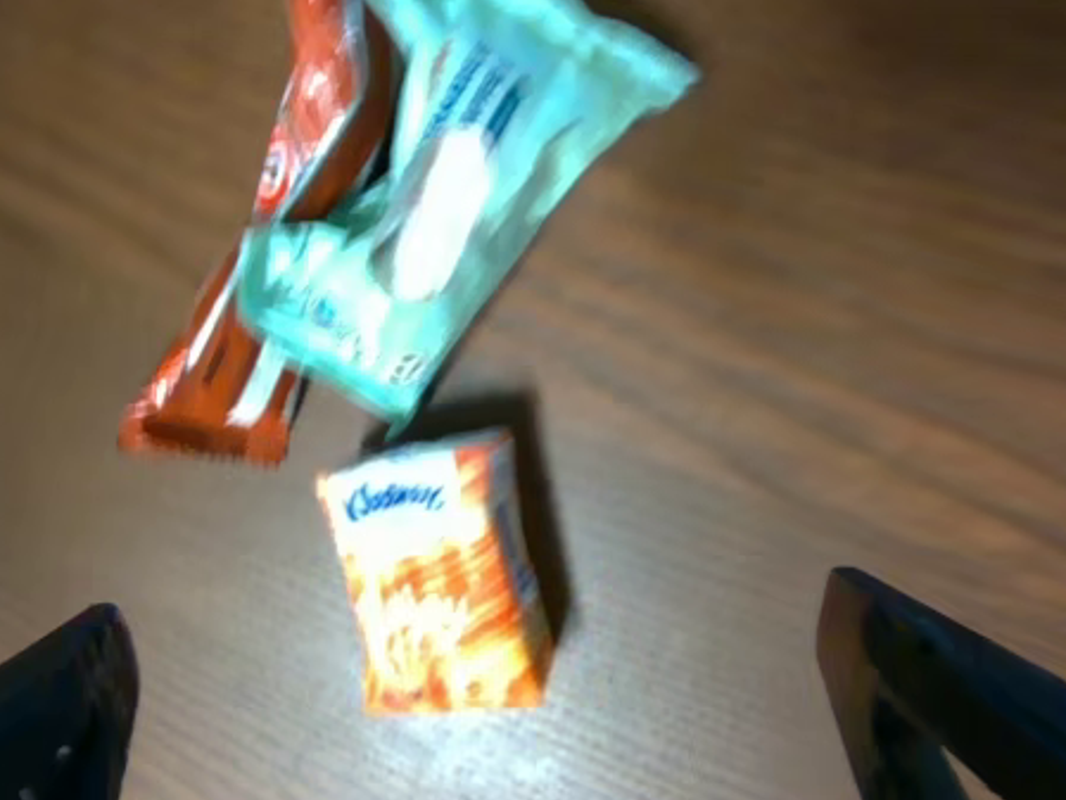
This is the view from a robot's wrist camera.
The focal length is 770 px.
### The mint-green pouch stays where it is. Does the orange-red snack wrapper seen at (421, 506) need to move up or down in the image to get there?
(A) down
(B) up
B

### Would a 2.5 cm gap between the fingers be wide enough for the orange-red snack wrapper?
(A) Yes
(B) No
B

